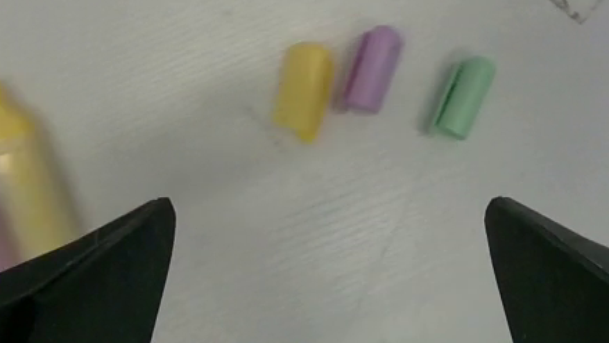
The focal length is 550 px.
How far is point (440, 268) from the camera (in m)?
0.28
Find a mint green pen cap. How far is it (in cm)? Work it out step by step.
Location: (472, 75)
Opposite edges: (445, 135), (480, 57)
Span in pixels = √((480 - 445)² + (135 - 57)²) = 85 px
True span ≈ 4.1 cm
Depth = focal length × true span / span in pixels = 550 × 4.1 / 85 = 26.5 cm
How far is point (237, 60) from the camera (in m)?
0.26
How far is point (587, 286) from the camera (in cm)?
9.1
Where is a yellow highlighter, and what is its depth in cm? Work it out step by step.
Location: (310, 68)
Opposite edges: (296, 133), (313, 43)
Span in pixels = √((313 - 296)² + (133 - 43)²) = 92 px
True span ≈ 4.1 cm
Depth = focal length × true span / span in pixels = 550 × 4.1 / 92 = 24.5 cm
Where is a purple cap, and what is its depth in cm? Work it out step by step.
Location: (380, 47)
Opposite edges: (358, 110), (387, 27)
Span in pixels = √((387 - 358)² + (110 - 27)²) = 88 px
True span ≈ 4.1 cm
Depth = focal length × true span / span in pixels = 550 × 4.1 / 88 = 25.6 cm
